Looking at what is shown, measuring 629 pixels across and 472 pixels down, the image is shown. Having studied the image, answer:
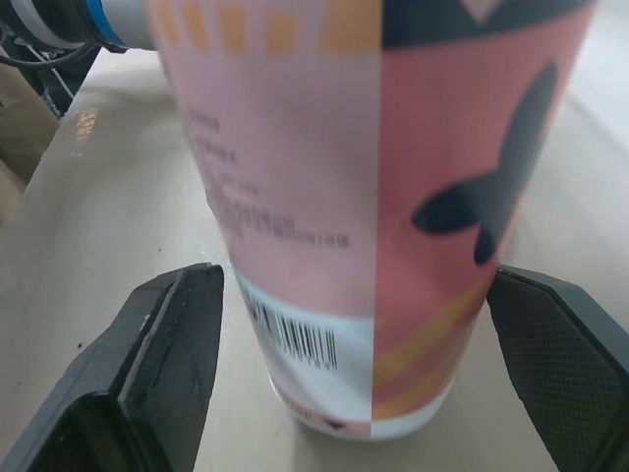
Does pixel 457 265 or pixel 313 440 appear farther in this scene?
pixel 313 440

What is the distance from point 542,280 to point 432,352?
0.026 metres

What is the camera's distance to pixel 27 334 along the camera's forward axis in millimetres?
139

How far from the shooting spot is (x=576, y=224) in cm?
16.2

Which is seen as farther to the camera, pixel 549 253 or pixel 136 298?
pixel 549 253

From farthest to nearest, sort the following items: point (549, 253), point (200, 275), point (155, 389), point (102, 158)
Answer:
1. point (102, 158)
2. point (549, 253)
3. point (200, 275)
4. point (155, 389)

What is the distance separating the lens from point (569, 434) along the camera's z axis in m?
0.066

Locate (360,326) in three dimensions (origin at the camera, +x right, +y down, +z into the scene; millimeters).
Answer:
(8, 15, 66)

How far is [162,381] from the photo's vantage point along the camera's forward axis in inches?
2.35

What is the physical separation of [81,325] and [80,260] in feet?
0.113

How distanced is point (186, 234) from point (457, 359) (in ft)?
0.402

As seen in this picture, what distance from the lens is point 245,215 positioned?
0.198 ft

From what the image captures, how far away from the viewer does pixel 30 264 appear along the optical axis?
6.40 inches

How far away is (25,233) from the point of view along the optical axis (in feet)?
0.577

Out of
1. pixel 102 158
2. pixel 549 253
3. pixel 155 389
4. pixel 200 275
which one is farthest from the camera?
pixel 102 158

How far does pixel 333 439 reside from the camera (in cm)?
10.6

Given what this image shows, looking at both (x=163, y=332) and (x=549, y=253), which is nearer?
(x=163, y=332)

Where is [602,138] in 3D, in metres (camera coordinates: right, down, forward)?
(0.156, -0.054, 0.205)

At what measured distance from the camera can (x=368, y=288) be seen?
0.061m

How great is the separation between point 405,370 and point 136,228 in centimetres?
14.0

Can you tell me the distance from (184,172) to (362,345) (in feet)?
0.522

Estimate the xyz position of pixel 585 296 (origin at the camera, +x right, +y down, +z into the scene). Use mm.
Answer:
(51, 11, 71)

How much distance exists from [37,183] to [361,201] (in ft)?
0.709
